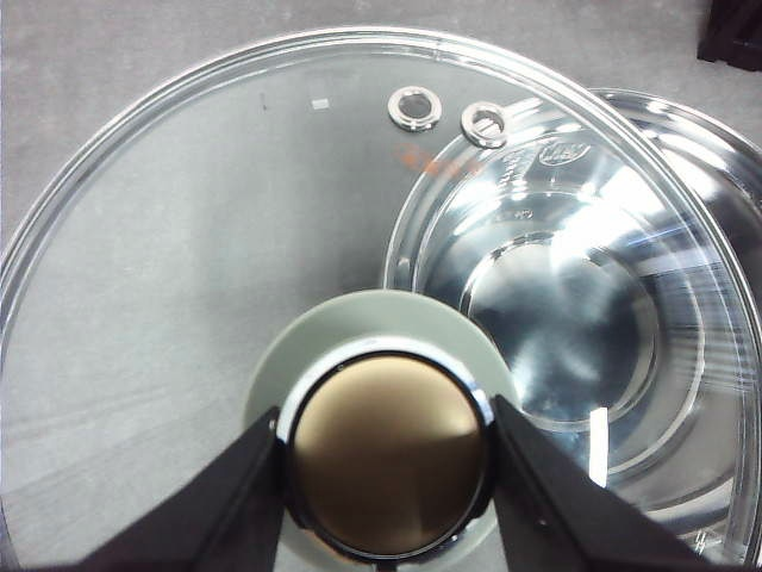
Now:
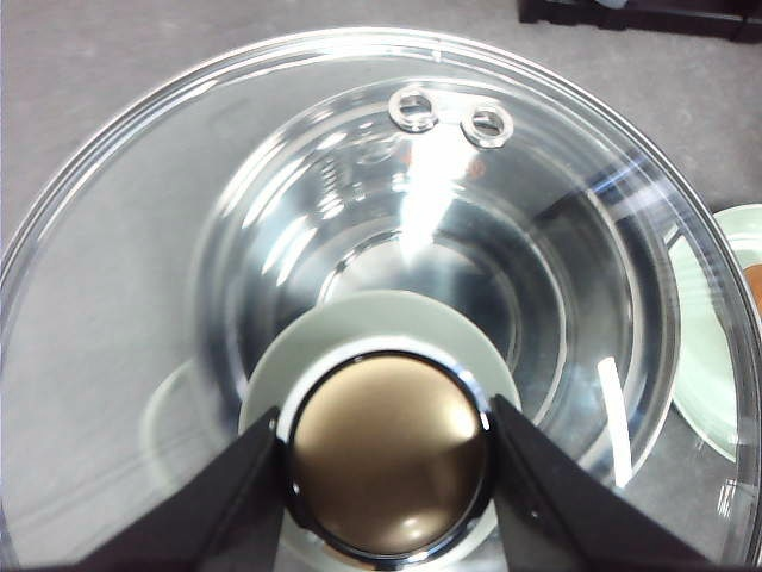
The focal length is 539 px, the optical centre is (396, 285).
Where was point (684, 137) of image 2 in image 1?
out of view
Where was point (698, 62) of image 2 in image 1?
out of view
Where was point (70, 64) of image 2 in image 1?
[269, 23]
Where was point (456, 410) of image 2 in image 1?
moved
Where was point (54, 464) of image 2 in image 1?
[189, 380]
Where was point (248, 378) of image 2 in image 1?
hidden
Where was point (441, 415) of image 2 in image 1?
moved
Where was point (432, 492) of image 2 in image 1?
moved
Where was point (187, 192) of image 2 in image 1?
[349, 160]
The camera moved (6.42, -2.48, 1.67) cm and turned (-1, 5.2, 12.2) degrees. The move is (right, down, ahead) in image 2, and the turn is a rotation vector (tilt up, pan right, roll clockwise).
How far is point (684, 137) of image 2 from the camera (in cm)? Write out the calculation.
Same point in image 1: out of view, so can't triangulate
Depth by eye ≈ 45.8 cm
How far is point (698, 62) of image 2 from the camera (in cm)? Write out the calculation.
Same point in image 1: out of view, so can't triangulate
Depth by eye ≈ 47.8 cm
